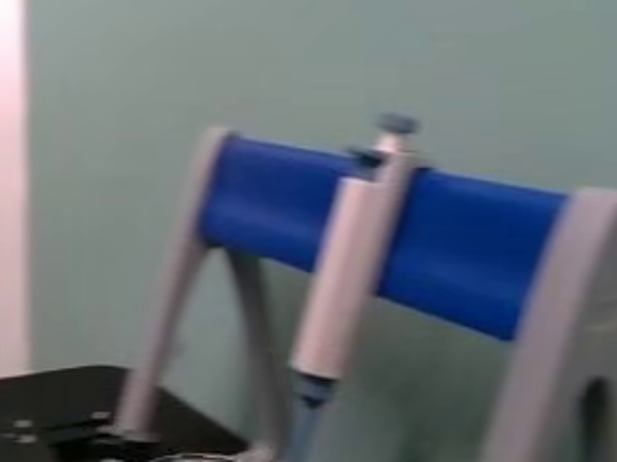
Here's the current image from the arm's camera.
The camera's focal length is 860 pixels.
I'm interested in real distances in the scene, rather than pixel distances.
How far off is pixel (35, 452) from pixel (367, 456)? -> 30.2 cm.
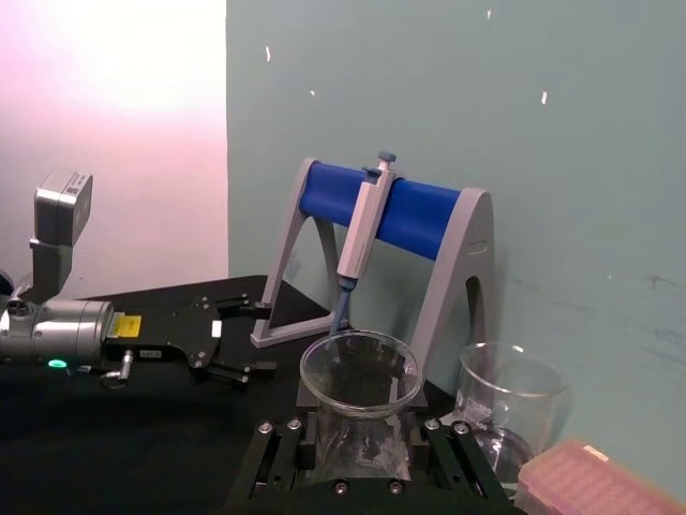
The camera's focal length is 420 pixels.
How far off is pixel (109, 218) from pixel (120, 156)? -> 14.7 cm.
